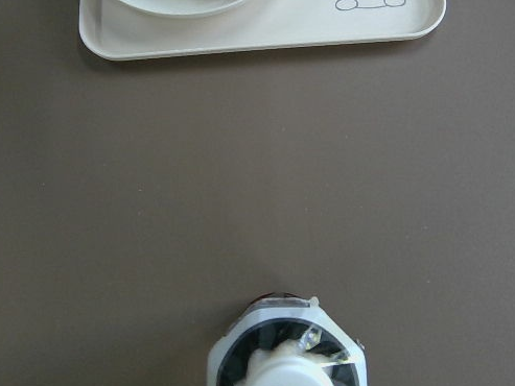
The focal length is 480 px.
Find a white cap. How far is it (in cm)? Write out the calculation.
Position in the image: (285, 378)
Edges: (248, 377), (328, 377)
Size in pixels = 328 − 248 = 80 px
Real size ≈ 2.6 cm
Depth = focal length × real size / size in pixels = 480 × 2.6 / 80 = 15.6 cm
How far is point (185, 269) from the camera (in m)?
0.359
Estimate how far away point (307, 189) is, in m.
0.373
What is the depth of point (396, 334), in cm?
34.2
